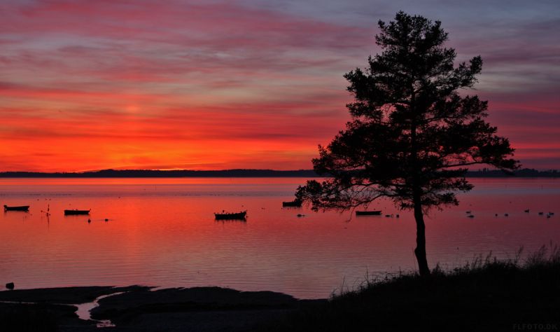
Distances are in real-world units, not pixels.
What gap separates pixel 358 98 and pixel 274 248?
3818 cm

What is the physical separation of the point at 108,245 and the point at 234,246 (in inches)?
644

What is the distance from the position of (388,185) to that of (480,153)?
5008 mm

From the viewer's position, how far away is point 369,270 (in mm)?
48750

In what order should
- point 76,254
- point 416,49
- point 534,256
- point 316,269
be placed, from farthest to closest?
point 76,254 > point 316,269 > point 416,49 > point 534,256

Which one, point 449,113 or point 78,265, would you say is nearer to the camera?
point 449,113

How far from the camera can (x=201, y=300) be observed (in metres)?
34.2

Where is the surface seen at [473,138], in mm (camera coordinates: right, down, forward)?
(10128, -1447, 28969)

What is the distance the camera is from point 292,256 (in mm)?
58281

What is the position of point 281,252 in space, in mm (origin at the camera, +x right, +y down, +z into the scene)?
(195, 9653, 61812)

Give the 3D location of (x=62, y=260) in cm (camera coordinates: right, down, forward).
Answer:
(-2243, 979, 5712)

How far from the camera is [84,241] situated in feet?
247

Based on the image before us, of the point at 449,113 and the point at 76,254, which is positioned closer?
the point at 449,113

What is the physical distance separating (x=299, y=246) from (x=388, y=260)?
15.1 m

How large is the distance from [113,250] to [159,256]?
914cm

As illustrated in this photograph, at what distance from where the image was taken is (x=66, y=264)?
178 feet

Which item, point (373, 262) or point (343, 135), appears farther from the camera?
point (373, 262)

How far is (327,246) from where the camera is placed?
66312mm

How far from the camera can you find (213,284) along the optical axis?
1688 inches

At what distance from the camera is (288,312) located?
18.9 m

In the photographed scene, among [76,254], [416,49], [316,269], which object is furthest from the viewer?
[76,254]

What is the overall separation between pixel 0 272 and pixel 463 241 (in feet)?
173

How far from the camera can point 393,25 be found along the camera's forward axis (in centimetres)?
2955
